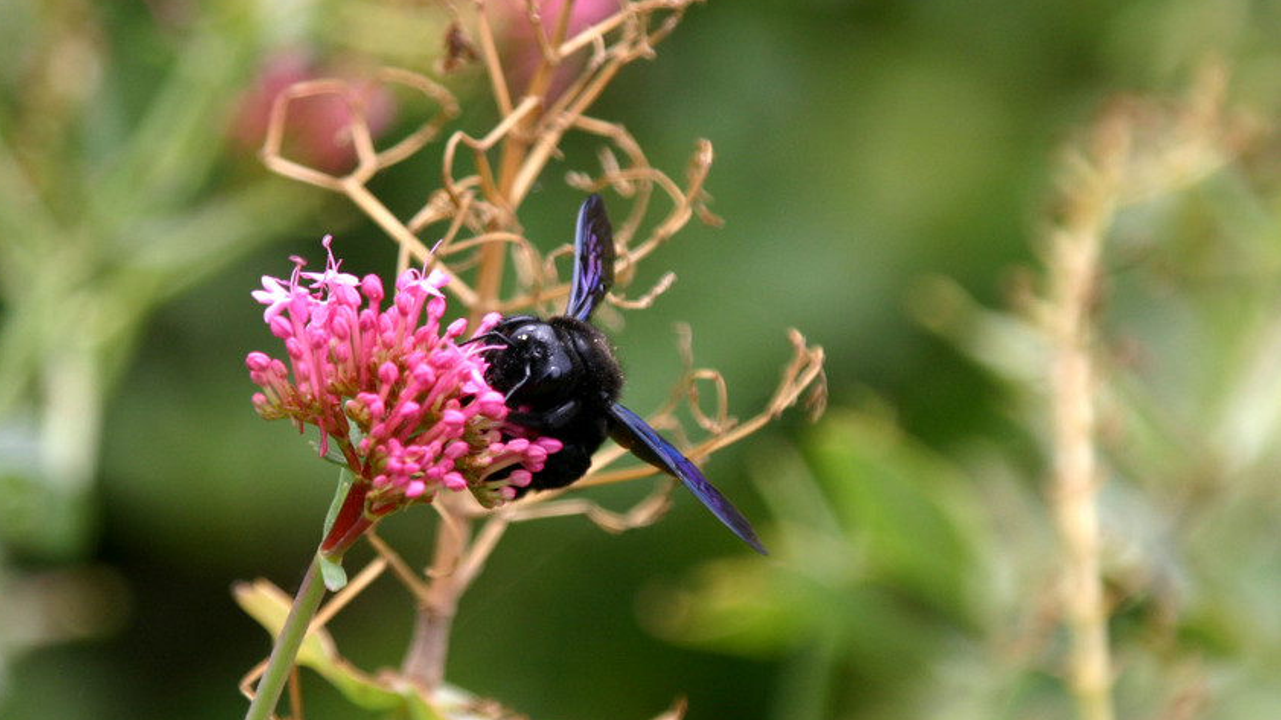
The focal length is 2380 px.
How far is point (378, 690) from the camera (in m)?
0.269
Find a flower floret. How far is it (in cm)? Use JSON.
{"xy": [389, 387], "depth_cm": 25.0}
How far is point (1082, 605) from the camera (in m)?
0.361
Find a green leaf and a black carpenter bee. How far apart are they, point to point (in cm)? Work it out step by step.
Green leaf: at (450, 705), depth ≈ 28.0 cm
Black carpenter bee: at (584, 382), depth ≈ 27.9 cm
Offset across the image ≈ 4.1 cm
Depth offset = 28.0 − 27.9 = 0.1 cm
Total distance = √(offset across the image² + depth offset²) = √(4.1² + 0.1²) = 4.1 cm
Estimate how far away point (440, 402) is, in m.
0.253
